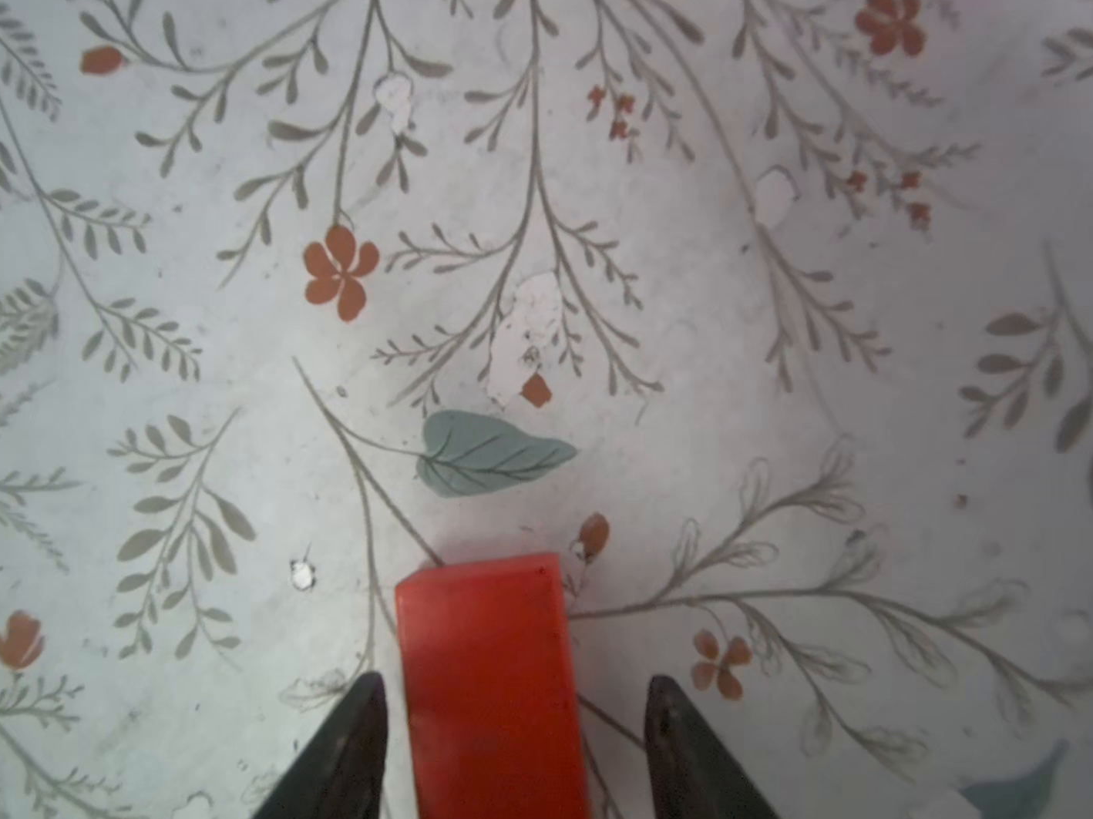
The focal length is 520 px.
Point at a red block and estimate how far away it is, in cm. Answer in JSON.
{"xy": [483, 623], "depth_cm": 9.1}
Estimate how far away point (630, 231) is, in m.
0.11
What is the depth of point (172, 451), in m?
0.12
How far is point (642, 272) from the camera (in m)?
0.11
